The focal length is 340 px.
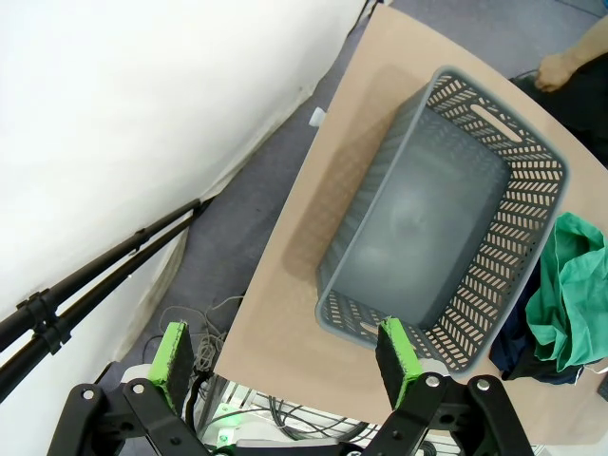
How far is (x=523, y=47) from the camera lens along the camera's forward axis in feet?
4.185

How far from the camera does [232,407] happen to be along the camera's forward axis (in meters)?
0.647

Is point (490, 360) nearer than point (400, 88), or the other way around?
point (400, 88)

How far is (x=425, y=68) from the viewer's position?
42.5 centimetres

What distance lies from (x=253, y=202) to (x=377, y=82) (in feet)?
2.856

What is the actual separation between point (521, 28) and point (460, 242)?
1.559 metres

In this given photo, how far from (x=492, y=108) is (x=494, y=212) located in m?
0.183

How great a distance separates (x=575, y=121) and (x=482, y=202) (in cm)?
44.2

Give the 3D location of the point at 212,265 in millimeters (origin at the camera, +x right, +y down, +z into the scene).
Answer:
(-347, 134, 1272)

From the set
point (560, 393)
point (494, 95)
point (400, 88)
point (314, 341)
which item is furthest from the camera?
point (560, 393)

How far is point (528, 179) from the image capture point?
41.1 cm

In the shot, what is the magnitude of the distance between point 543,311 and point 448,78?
39.9cm

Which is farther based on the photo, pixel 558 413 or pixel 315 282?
pixel 558 413

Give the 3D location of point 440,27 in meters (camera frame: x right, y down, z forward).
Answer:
(0.604, -0.899, 1.256)

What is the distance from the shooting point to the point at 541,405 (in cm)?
54.0

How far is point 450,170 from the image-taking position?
448 millimetres

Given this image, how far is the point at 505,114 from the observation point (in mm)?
327

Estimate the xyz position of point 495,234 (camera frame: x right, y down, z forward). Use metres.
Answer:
(0.275, 0.006, 0.443)

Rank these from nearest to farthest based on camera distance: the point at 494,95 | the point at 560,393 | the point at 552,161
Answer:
the point at 494,95, the point at 552,161, the point at 560,393

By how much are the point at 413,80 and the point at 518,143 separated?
6.52 inches

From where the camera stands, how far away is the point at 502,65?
4.232 feet

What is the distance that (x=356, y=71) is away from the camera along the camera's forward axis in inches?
16.61

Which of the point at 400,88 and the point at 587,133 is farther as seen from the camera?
the point at 587,133
